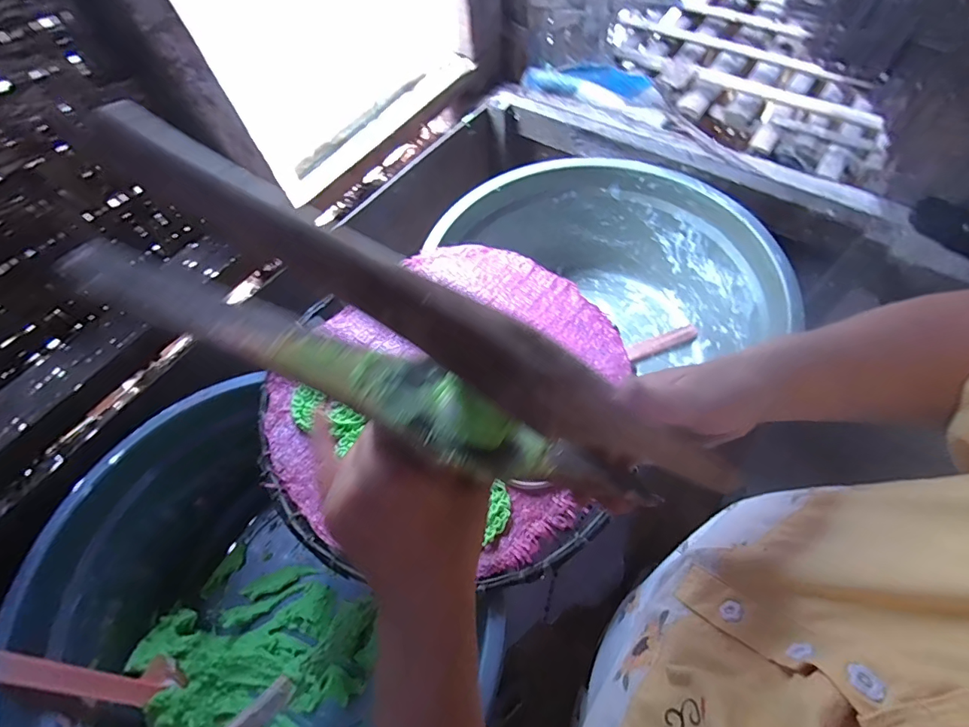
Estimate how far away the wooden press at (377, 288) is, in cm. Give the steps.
Opposite edges: (93, 110), (721, 492)
Real span: about 33.1 cm
Span in pixels = sqrt((721 - 93)^2 + (492 - 110)^2) = 735 px
Focal length: about 460 px
Depth = focal length * real span / span in pixels = 460 * 33.1 / 735 = 20.7 cm
